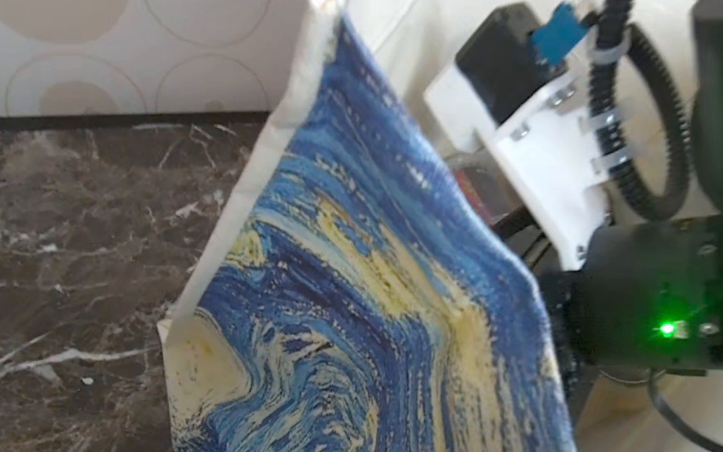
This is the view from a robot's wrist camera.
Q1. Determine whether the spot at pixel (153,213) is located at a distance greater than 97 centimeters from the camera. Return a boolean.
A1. false

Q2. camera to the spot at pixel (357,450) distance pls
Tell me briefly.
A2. 21.2 centimeters.

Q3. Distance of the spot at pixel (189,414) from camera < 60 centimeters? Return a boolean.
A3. true

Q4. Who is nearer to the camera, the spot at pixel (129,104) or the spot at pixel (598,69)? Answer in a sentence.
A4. The spot at pixel (598,69) is nearer.

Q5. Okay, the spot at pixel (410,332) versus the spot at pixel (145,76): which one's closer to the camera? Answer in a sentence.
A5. That's the spot at pixel (410,332).

